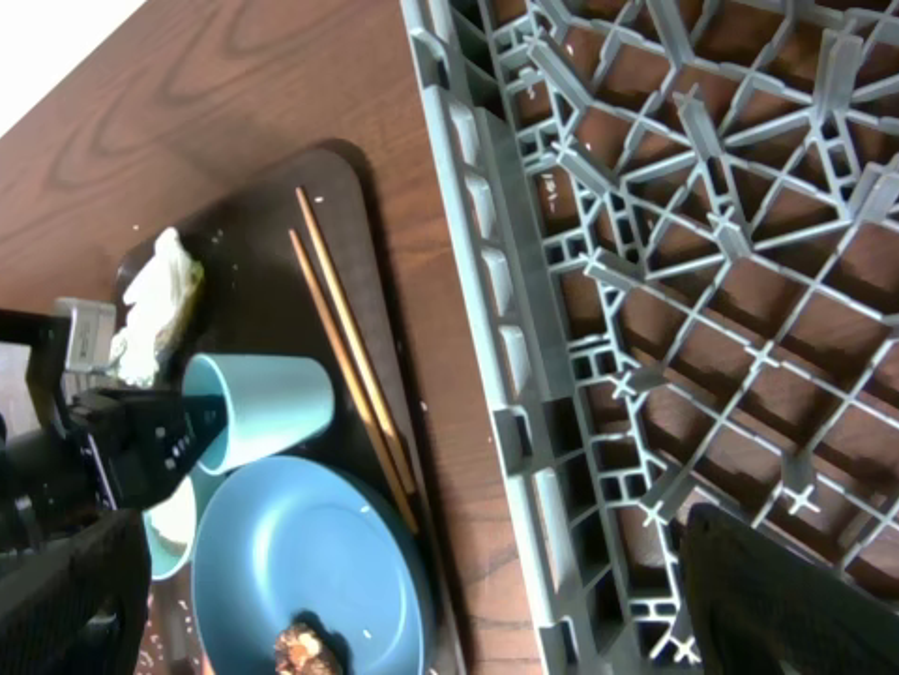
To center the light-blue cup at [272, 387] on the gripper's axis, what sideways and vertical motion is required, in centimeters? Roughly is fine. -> The in-plane displacement from the gripper axis to the light-blue cup at [272, 387] amounts to 10 centimeters to the left and 13 centimeters down.
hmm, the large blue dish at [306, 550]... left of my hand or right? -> left
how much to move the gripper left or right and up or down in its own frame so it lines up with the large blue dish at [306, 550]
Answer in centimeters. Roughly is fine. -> It's 9 centimeters to the left and 26 centimeters down in the gripper's frame.
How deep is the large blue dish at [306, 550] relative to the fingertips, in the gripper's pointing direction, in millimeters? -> Estimated 272 millimeters.
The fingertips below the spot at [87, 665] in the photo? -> No.
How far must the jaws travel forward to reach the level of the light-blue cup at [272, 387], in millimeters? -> About 276 millimeters along the axis.
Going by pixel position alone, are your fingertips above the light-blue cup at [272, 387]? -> No.
